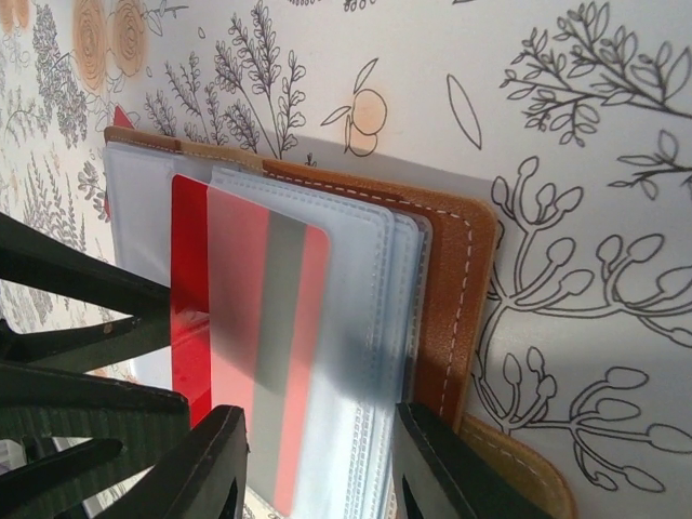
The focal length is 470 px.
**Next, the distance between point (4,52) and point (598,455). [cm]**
38.3

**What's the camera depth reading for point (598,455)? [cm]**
7.6

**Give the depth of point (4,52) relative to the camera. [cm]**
29.2

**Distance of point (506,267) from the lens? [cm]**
8.1

